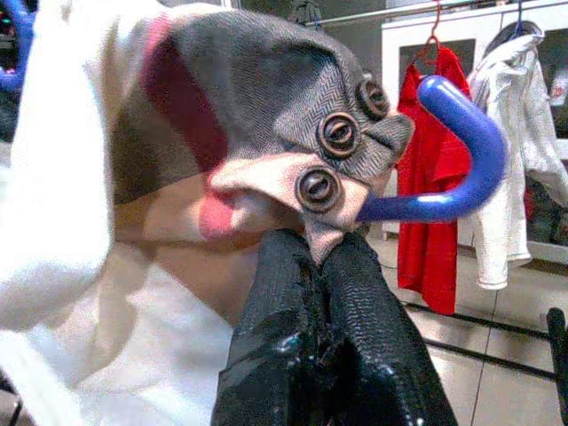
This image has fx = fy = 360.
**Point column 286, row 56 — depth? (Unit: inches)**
3.2

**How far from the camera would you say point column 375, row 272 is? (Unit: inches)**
2.8

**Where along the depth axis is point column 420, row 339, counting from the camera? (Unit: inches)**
2.4

